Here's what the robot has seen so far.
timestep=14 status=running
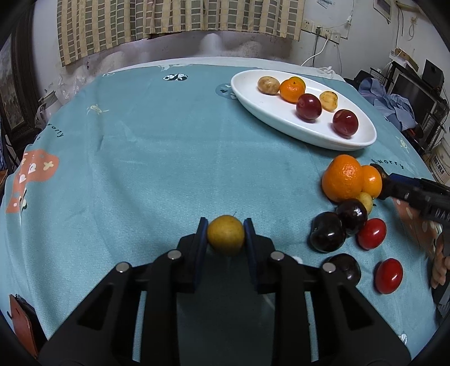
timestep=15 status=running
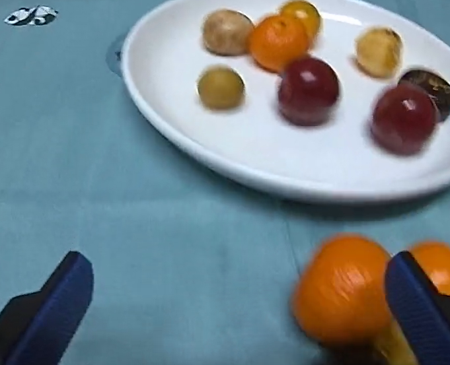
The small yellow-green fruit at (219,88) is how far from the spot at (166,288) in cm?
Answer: 12.6 cm
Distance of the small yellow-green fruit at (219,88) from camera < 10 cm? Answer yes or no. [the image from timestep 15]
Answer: no
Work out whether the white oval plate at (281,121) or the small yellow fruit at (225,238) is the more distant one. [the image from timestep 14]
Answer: the white oval plate
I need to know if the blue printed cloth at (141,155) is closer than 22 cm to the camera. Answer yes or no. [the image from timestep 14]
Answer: yes
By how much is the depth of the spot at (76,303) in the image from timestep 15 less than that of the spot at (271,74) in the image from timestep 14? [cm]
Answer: 20.4 cm
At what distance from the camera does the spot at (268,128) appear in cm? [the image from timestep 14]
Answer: 21.3 cm
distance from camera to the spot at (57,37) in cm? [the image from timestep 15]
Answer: 31.6 cm
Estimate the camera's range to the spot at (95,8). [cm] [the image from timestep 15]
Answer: 35.9 cm
